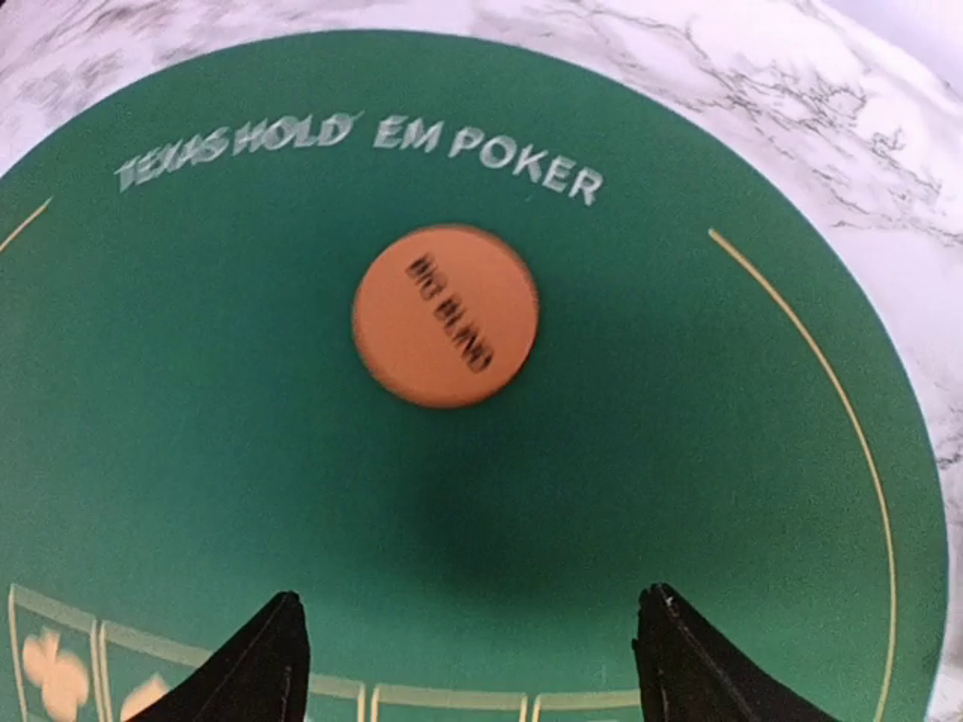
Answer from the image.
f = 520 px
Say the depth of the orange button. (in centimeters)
14.0 cm

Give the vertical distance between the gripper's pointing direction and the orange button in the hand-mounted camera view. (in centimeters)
up: 4.0 cm

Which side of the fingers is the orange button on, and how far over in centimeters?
left: 0.7 cm

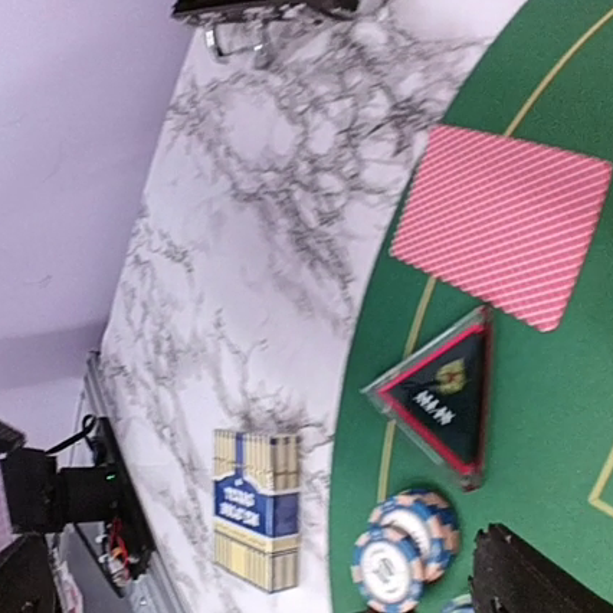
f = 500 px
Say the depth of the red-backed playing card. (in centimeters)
17.3 cm

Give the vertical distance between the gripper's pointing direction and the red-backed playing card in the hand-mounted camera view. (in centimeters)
up: 4.7 cm

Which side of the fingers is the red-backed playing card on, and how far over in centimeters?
right: 9.2 cm

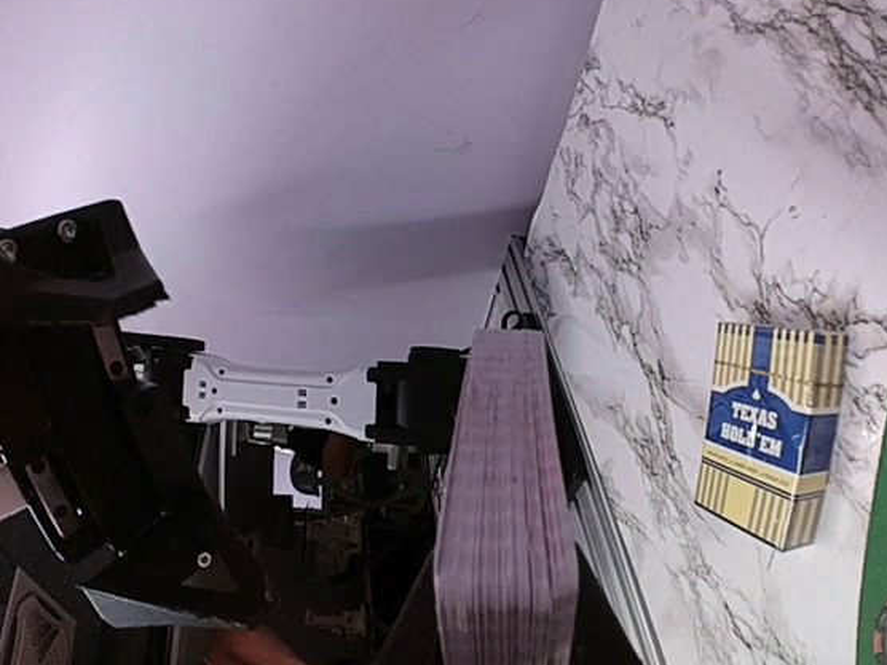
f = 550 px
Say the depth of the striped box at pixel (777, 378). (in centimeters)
20.3 cm

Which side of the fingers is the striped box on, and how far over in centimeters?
right: 11.4 cm

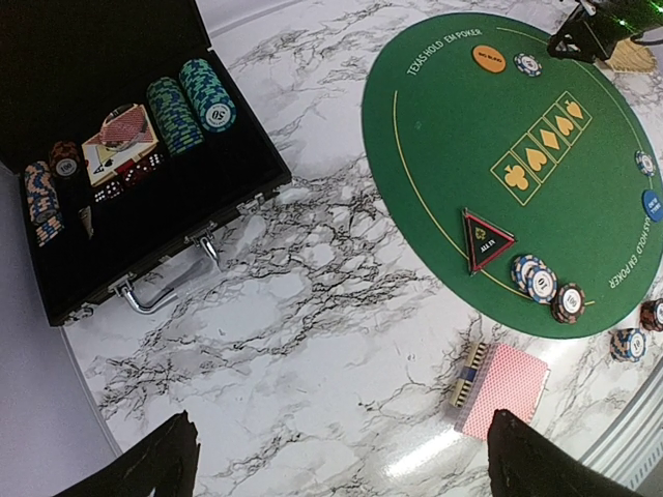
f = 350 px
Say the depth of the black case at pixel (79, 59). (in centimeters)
25.7 cm

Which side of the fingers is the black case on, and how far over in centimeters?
left: 27.4 cm

